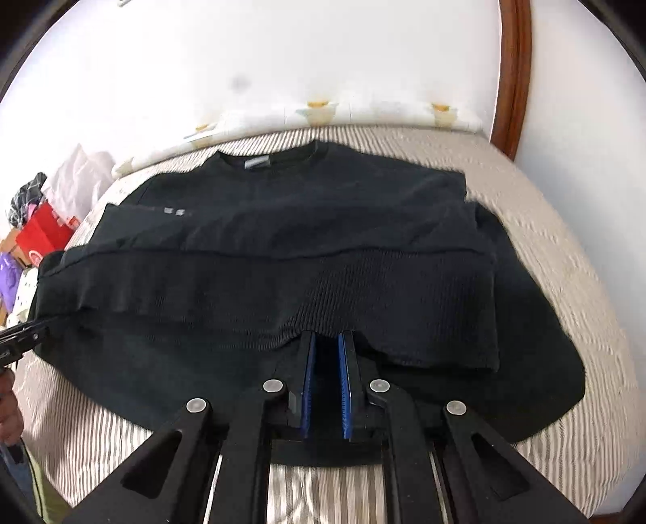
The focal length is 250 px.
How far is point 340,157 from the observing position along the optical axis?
0.949ft

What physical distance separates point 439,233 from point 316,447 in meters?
0.165

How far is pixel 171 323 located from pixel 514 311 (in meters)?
0.252

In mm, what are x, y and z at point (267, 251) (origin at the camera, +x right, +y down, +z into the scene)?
(-45, -14, 181)

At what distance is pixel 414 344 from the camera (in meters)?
0.129

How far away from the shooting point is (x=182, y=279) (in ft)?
0.535

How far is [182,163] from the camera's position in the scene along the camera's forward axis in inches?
16.08

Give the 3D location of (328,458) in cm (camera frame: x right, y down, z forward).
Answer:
(0.0, 10.1, 10.6)

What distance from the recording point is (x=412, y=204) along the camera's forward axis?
0.215 metres

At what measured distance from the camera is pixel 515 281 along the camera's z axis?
0.538 feet

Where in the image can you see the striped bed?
(565, 258)

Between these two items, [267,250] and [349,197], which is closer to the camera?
[267,250]

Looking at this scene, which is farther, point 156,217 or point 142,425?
point 156,217

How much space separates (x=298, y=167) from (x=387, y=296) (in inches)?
8.50

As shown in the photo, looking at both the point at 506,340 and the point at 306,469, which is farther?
the point at 506,340

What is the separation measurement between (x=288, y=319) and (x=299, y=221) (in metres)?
0.089

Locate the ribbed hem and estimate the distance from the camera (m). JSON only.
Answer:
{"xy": [363, 290], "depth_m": 0.151}

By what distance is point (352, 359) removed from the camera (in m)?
0.098

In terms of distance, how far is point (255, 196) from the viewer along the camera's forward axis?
26.3 centimetres
